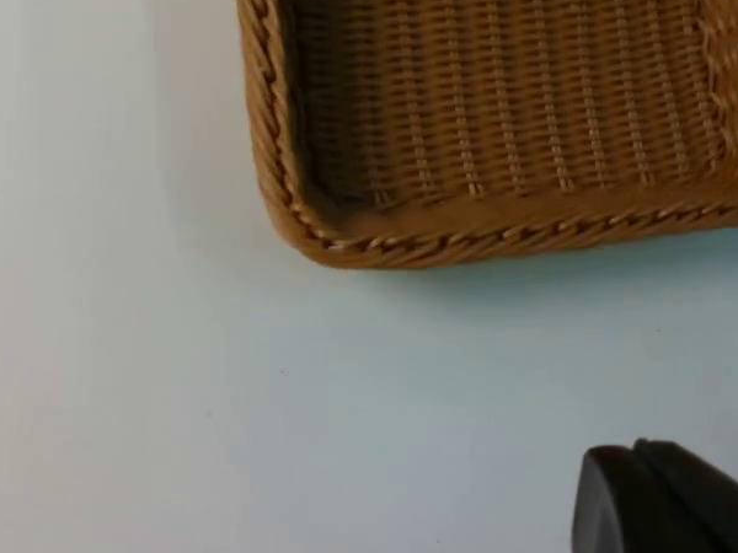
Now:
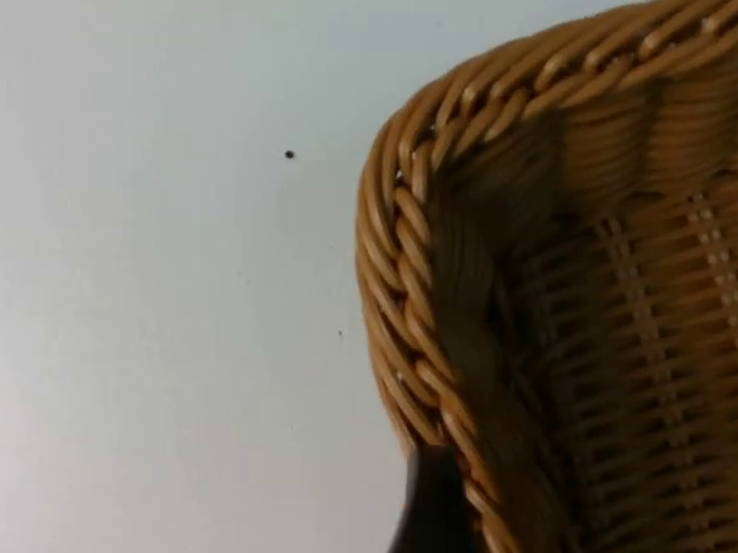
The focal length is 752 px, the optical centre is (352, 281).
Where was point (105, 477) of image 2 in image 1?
[8, 28]
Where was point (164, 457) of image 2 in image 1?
[49, 27]
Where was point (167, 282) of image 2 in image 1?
out of view
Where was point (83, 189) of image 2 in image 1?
out of view
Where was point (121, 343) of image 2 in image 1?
out of view
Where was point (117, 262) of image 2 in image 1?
out of view
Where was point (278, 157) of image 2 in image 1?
out of view
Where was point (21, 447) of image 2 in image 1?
out of view
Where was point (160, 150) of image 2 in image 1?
out of view
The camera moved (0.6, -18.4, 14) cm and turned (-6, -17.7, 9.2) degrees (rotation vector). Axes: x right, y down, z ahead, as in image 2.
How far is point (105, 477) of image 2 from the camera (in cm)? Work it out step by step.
Match in image 1: (8, 28)
Lens distortion: small
With the camera's turn undone = (8, 28) rotated by (6, 17.7, -9.2) degrees = (215, 3)
Parallax in y = 3 − 477 = -474 px
Pixels from centre = 3 − 281 = -278 px
Depth = (focal length × move down − pixels from centre × move ahead) ÷ parallax = (752 × (-18.4) − (-278) × 14) ÷ (-474) = (-13836.8 − (-3892)) ÷ (-474) = -9944.8 ÷ (-474) = 21.0 cm
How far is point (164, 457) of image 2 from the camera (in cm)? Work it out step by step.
Match in image 1: (49, 27)
Lens distortion: small
With the camera's turn undone = (49, 27) rotated by (6, 17.7, -9.2) degrees = (249, -8)
Parallax in y = -8 − 457 = -465 px
Pixels from centre = -8 − 281 = -289 px
Depth = (focal length × move down − pixels from centre × move ahead) ÷ parallax = (752 × (-18.4) − (-289) × 14) ÷ (-465) = (-13836.8 − (-4046)) ÷ (-465) = -9790.8 ÷ (-465) = 21.1 cm
